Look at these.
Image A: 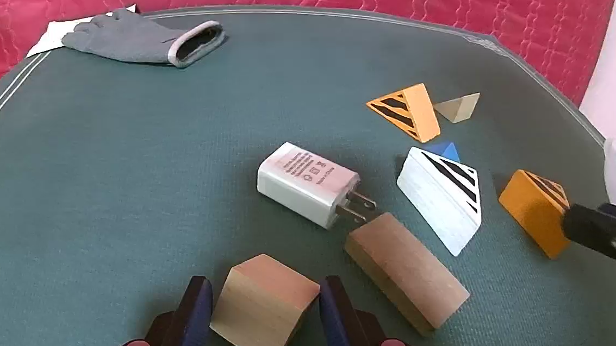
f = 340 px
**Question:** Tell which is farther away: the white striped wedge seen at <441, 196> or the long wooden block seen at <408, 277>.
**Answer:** The white striped wedge.

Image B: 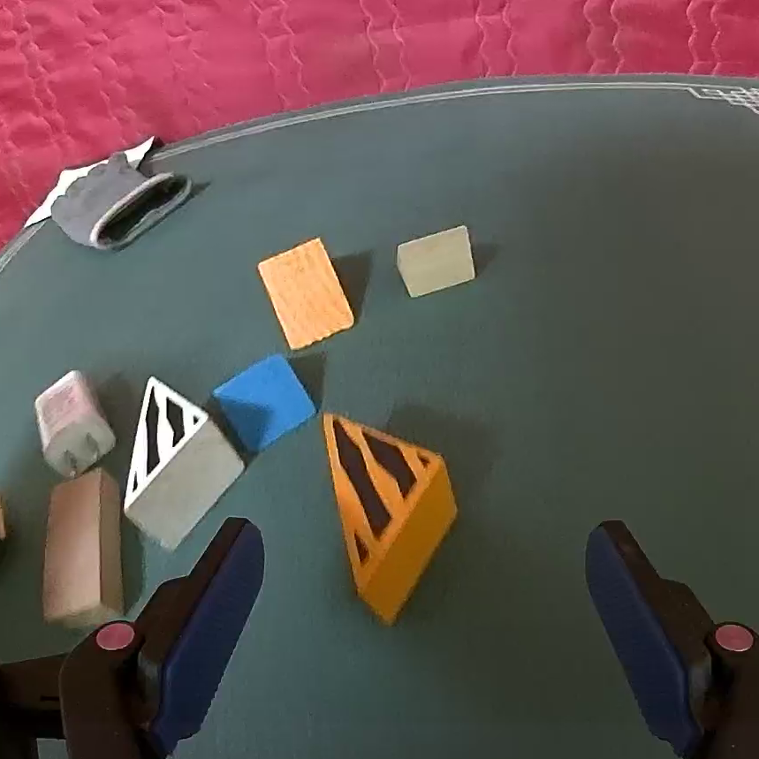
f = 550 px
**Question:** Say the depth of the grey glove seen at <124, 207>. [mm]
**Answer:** 333 millimetres.

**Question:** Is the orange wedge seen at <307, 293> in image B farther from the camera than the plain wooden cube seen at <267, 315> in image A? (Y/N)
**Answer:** Y.

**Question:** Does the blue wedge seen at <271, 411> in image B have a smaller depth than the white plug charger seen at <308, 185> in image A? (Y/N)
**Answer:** N.

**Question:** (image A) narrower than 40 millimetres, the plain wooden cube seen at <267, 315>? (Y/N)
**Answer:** Y.

